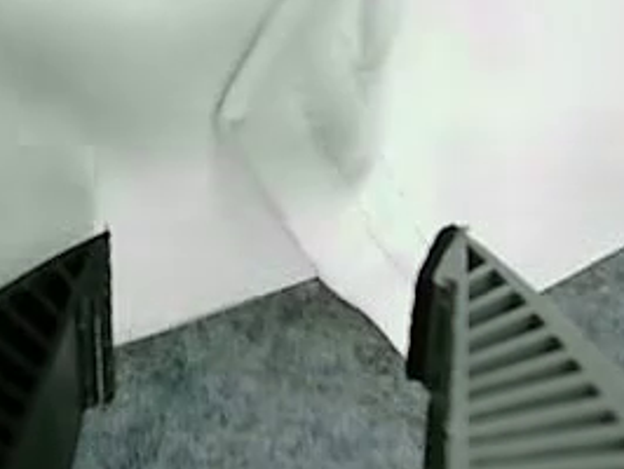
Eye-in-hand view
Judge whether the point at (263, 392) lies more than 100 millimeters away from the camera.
yes

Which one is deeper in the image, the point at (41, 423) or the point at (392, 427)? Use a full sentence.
When the point at (392, 427) and the point at (41, 423) are compared by camera distance, the farther is the point at (392, 427).

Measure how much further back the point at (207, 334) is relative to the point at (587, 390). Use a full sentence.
The depth of the point at (207, 334) exceeds that of the point at (587, 390) by 104 millimeters.

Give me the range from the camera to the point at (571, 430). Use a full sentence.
The point at (571, 430) sits 97 millimeters from the camera.

